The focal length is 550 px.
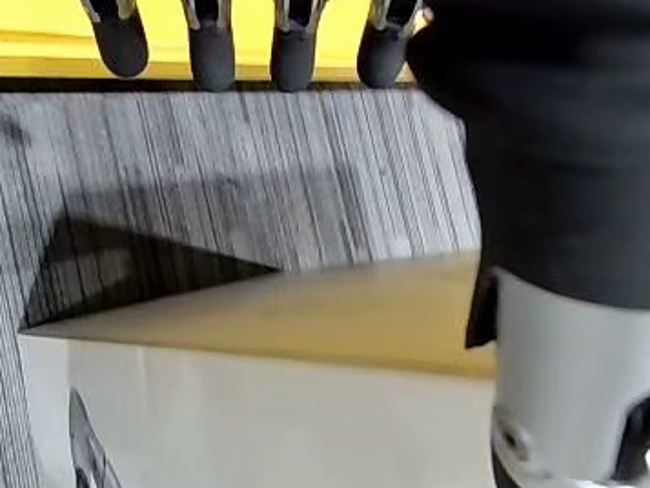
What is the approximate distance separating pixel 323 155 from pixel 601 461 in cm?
70.8

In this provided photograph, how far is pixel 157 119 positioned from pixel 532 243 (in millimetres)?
611

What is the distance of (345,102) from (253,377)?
0.654 metres

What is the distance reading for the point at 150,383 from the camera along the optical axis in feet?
0.880

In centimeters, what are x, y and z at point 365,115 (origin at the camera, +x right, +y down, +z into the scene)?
(6.0, -19.3, 82.0)

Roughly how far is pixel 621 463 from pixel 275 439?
13.7cm

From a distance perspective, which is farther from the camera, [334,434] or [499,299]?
[334,434]

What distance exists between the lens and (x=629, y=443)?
0.071m

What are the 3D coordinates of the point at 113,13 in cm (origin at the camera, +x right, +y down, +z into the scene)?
(-5.2, -5.7, 12.9)

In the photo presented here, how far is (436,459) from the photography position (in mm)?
142

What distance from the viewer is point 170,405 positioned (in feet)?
0.831

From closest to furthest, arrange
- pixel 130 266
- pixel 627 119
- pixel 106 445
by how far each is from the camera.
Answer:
1. pixel 627 119
2. pixel 106 445
3. pixel 130 266

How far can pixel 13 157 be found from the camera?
52.2 cm

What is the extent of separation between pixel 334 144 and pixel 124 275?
13.77 inches

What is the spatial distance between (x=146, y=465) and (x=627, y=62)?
0.953 feet

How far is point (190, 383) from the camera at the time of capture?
0.235 m

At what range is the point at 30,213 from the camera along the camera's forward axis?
1.729ft

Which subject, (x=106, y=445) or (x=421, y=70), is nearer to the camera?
(x=421, y=70)

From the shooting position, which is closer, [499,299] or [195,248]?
[499,299]

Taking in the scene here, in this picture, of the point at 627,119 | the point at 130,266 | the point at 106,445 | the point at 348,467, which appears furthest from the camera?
the point at 130,266

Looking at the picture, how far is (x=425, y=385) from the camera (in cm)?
14.2

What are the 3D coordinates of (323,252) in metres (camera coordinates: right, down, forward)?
(-0.002, 0.010, 0.748)

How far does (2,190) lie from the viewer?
0.513 m
